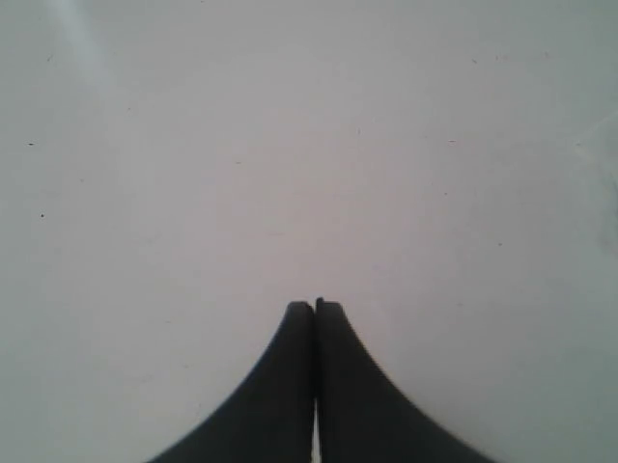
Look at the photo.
Operator: Find the distance between point (495, 412) and the camera. A rough figure will do.
Robot: 223 mm
Operator: Point (70, 204) — depth? A rough figure will do.
Robot: 333 mm
Operator: how far away is point (70, 204) from point (495, 412)
A rough figure will do.
Robot: 292 mm
Operator: If I'm looking through this camera, how far away is point (525, 295)? A rough figure will do.
Robot: 261 mm
Operator: Which of point (355, 52) and point (596, 149) is at the greater distance from the camera?
Robot: point (355, 52)
Operator: depth from camera for point (37, 318)
A rough figure will do.
Robot: 272 mm
